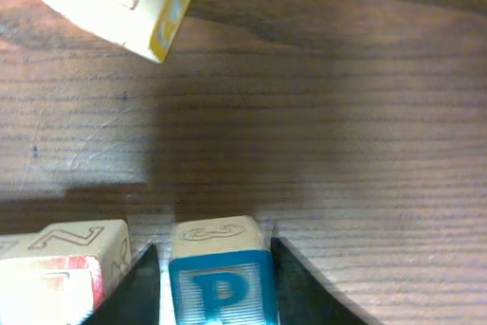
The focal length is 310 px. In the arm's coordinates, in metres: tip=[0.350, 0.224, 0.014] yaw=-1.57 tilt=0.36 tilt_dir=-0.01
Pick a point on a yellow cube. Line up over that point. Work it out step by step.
Yellow cube: at (131, 15)
Going straight down, the gripper lands at: (208, 269)
Gap right in the image ≈ -0.020 m
Gap up in the image ≈ 0.072 m
Image right, in the arm's axes = (cos(yaw), sin(yaw)) = (cos(-1.57), sin(-1.57)) = (0.001, -1.000)
Image up, in the arm's axes = (-sin(yaw), cos(yaw)) = (1.000, 0.001)
Move = gap right × image right + gap up × image up = -0.020 × (0.001, -1.000) + 0.072 × (1.000, 0.001) = (0.072, 0.020) m
Target = tip + move = (0.350, 0.224) + (0.072, 0.020) = (0.422, 0.244) m
Length of the move = √(0.072² + 0.020²) = 0.075 m
Lined up already (within 0.02 m)? 0.075 ≥ 0.02, so no
